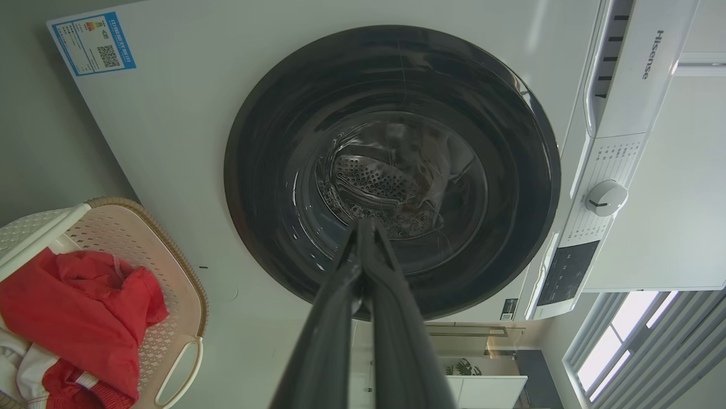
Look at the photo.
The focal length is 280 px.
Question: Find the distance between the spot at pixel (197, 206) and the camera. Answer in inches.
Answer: I'd say 18.4 in.

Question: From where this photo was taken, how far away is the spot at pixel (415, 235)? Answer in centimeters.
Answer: I'd estimate 51.0 cm.

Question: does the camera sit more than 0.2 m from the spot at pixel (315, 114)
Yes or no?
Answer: yes

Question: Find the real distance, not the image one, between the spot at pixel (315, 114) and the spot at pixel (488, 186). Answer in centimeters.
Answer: Just about 26.1 cm.

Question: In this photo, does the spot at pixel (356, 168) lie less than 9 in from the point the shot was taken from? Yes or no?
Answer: no

